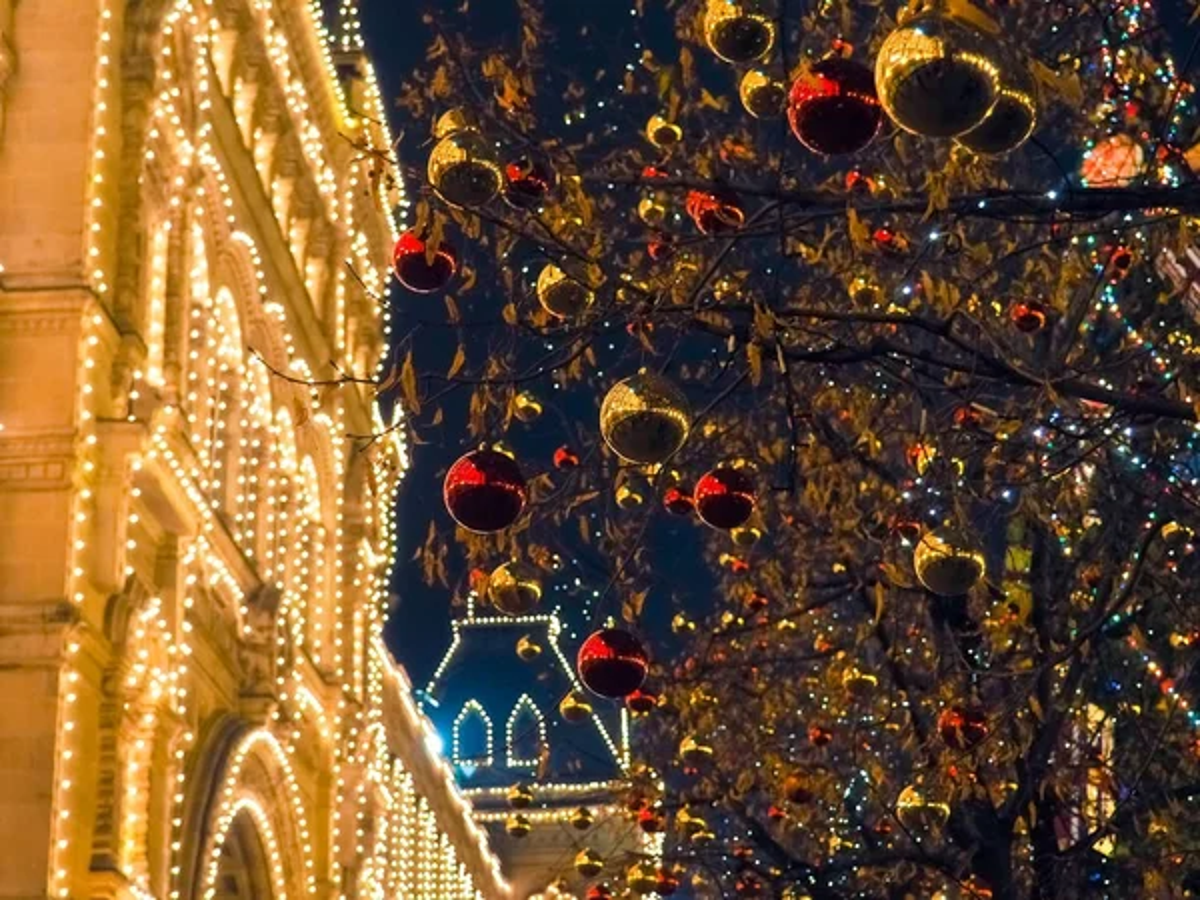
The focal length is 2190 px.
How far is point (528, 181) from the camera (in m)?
9.36
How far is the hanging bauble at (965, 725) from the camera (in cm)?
1196.9
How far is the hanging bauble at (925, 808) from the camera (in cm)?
1292.2
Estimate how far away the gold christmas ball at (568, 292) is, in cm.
954.7
